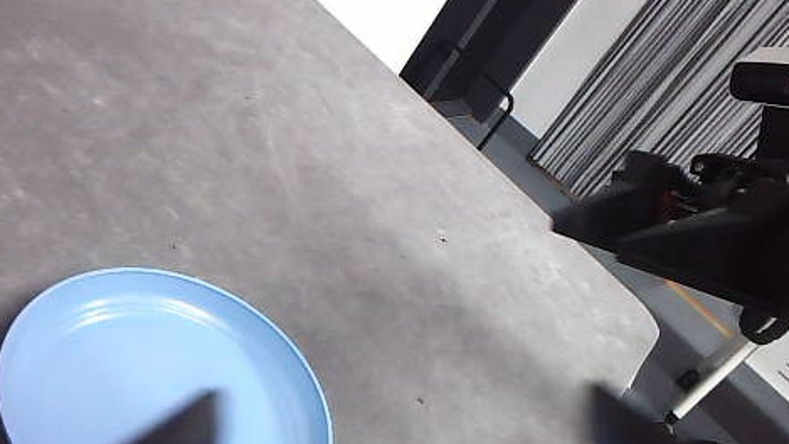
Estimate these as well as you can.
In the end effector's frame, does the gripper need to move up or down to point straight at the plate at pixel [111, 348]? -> Down
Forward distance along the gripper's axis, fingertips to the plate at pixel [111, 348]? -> About 30.8 cm
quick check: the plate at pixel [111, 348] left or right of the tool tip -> Left
